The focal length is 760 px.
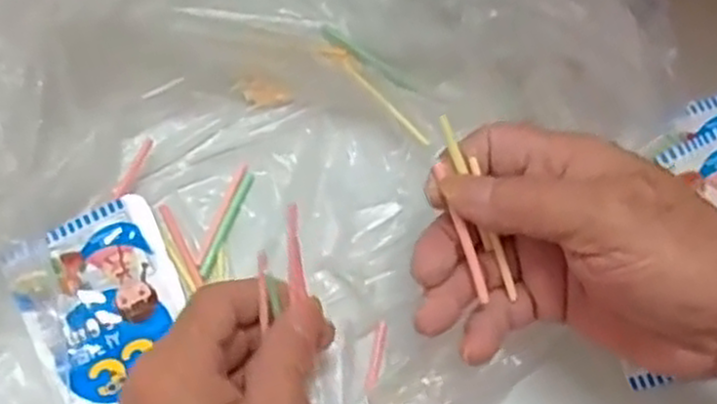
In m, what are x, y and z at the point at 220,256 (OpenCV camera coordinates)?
(-0.069, 0.027, 0.380)

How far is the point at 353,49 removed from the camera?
1.376 ft

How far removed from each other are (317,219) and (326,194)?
1.4 centimetres

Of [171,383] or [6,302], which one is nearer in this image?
[171,383]

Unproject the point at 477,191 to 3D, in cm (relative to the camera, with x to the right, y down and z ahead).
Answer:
(4.6, -0.4, 29.8)

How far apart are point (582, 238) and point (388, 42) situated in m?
0.194

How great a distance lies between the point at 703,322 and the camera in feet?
0.864

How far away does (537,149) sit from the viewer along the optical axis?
0.309m

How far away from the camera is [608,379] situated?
36.2 centimetres

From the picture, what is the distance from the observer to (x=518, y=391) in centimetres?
35.8

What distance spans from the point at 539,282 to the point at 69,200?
230 millimetres

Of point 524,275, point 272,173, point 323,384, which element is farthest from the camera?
point 272,173

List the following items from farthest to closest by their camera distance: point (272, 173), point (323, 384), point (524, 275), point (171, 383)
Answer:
point (272, 173) → point (323, 384) → point (524, 275) → point (171, 383)

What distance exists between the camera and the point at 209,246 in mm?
381

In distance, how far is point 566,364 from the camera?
0.362m

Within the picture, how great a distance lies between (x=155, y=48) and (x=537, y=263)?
0.235 meters

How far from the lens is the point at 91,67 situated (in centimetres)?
39.8

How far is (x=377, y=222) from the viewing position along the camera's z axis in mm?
367

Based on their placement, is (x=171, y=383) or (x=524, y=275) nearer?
(x=171, y=383)

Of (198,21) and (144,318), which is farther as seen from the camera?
(198,21)

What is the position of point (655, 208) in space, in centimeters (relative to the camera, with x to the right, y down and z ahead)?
(10.3, 0.2, 26.8)

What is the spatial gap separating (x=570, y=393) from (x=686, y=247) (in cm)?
12.5

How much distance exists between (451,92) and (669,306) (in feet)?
0.626
